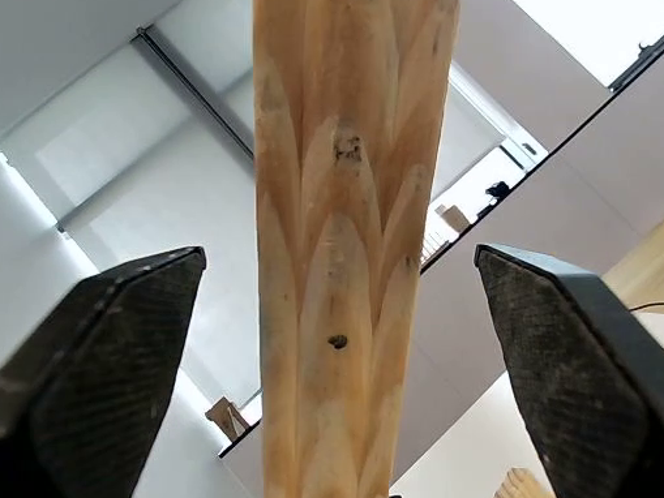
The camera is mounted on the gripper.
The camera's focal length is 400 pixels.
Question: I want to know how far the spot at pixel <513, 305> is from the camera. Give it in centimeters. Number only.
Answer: 8

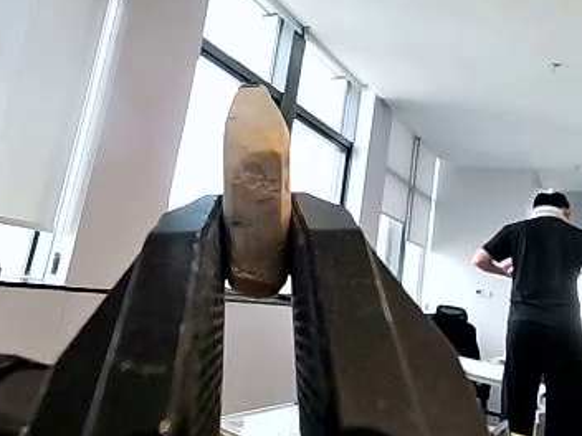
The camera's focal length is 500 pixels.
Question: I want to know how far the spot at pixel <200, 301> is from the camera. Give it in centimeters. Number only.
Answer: 7

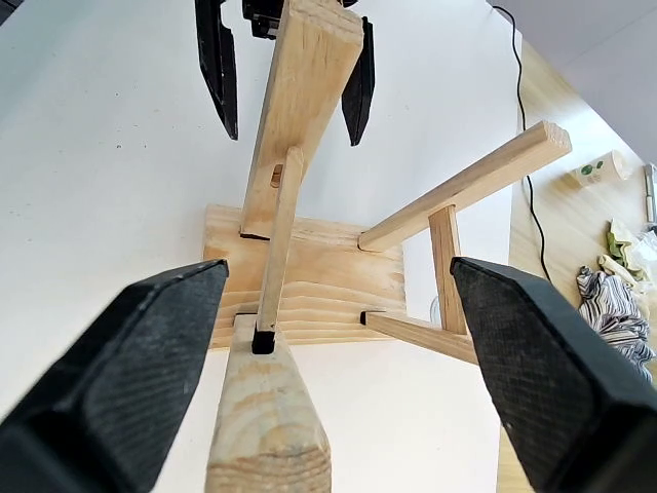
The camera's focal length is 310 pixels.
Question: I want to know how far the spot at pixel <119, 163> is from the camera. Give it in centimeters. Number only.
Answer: 30

